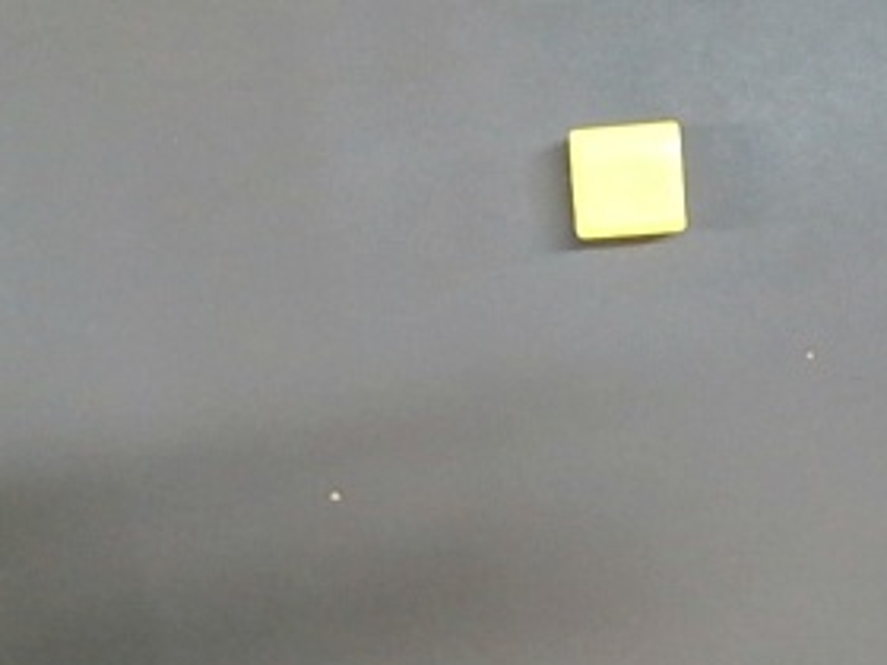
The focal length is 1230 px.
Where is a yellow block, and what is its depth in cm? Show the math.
Position in the image: (628, 182)
Opposite edges: (567, 187), (687, 178)
Size in the image = √((687 − 567)² + (187 − 178)²) = 120 px
Physical size ≈ 5.4 cm
Distance = focal length × physical size ÷ size in the image = 1230 × 5.4 ÷ 120 = 55.4 cm
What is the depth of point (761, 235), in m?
0.595
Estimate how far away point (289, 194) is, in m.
0.599
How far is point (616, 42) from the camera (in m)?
0.585
